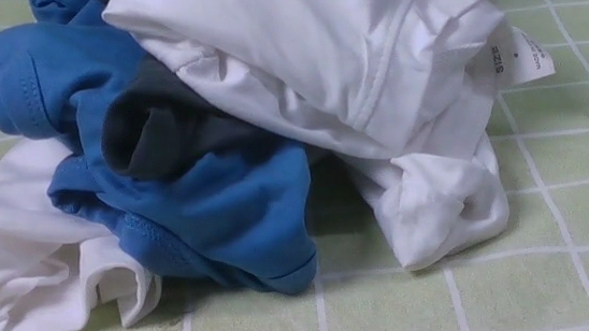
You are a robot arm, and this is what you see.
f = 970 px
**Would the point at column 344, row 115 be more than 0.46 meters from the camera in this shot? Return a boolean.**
False

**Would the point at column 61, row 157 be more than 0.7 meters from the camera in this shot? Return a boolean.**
False

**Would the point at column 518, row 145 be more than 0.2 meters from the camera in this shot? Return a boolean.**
True

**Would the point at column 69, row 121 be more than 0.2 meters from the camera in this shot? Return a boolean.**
True

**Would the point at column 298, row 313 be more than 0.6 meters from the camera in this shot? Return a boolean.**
False

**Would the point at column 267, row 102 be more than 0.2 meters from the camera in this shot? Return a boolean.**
True

